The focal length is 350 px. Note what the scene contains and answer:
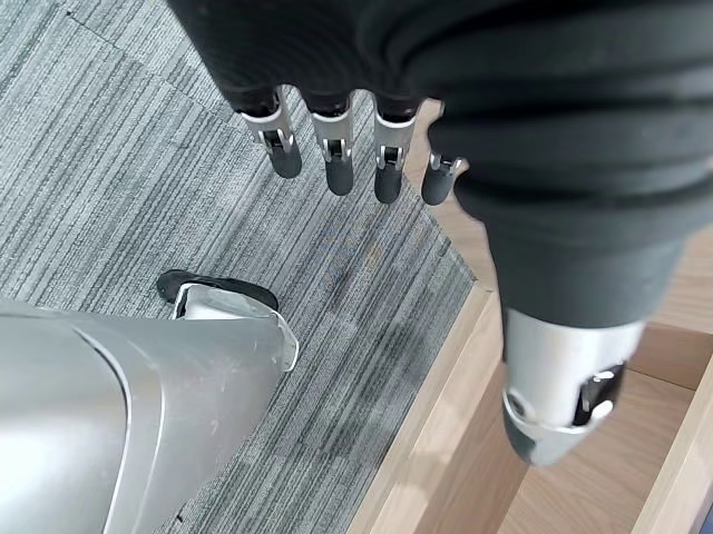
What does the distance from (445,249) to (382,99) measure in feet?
2.102

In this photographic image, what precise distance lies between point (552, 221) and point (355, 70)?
0.163ft

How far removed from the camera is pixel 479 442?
0.770 metres

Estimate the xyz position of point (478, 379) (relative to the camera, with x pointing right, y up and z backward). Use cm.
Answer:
(24.6, -20.1, -75.0)

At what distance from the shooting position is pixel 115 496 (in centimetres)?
11.0

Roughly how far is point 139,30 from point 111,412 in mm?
613

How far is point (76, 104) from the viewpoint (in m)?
0.481

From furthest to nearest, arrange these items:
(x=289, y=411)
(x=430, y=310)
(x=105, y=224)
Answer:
(x=430, y=310) → (x=289, y=411) → (x=105, y=224)

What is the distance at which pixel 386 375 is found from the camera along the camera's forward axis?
731 mm

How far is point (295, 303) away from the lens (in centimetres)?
63.4

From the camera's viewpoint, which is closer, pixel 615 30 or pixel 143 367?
pixel 615 30

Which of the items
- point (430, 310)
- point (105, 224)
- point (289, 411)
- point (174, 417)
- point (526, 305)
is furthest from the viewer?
point (430, 310)

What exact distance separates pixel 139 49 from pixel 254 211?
10.65 inches

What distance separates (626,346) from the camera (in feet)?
0.207

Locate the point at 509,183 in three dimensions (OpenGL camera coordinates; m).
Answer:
(0.023, 0.017, -0.056)

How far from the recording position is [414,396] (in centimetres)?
76.7

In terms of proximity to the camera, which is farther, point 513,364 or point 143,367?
point 143,367

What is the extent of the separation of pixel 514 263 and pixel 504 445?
87.6cm

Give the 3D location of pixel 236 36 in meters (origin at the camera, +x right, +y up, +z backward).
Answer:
(-0.026, 0.050, -0.070)

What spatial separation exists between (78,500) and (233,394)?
10.3cm

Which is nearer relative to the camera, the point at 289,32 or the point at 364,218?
the point at 289,32

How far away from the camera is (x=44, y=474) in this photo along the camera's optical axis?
88 millimetres

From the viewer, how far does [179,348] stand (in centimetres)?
16.4
